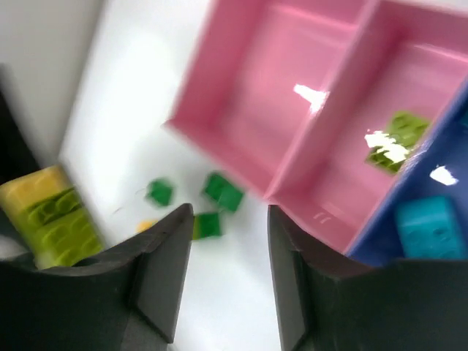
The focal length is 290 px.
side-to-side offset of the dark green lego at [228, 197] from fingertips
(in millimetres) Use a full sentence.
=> The lateral move that lines the hand up with the dark green lego at [228, 197] is 9 millimeters to the left.
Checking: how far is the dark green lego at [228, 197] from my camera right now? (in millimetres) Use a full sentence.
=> Relative to the camera, the dark green lego at [228, 197] sits at a depth of 340 millimeters.
